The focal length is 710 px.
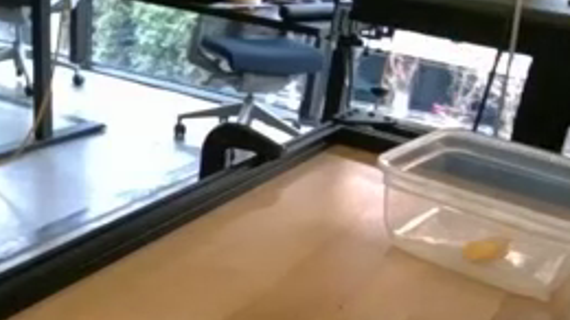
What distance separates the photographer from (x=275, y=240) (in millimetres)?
574

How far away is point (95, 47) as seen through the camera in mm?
3902

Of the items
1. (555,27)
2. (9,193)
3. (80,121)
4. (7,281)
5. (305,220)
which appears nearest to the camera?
(7,281)

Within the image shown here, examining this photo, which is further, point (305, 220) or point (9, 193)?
point (9, 193)

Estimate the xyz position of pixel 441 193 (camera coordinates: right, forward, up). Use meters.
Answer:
(0.115, 0.539, -0.026)

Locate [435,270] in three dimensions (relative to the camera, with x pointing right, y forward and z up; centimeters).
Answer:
(11.7, 56.1, -8.7)

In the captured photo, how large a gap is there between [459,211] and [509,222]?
0.04m

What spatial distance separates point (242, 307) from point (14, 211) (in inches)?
92.40

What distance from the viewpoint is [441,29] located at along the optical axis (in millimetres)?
1129

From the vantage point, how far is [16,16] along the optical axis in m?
3.42

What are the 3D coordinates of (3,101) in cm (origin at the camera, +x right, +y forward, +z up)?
(-150.5, 373.9, 31.1)

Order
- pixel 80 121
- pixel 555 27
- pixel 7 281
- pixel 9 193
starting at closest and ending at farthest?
pixel 7 281
pixel 555 27
pixel 9 193
pixel 80 121

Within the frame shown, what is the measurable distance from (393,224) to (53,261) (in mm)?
271

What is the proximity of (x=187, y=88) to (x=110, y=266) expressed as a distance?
3287mm

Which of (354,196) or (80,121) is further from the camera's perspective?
(80,121)

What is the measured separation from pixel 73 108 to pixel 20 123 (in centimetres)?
28.4

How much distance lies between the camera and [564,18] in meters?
1.01

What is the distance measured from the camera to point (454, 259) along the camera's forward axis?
559 millimetres

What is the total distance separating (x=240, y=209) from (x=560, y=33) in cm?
61.4

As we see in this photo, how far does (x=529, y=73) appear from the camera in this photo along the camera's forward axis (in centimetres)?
105.4

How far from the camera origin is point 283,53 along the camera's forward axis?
333.4 cm

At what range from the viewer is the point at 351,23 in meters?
1.24
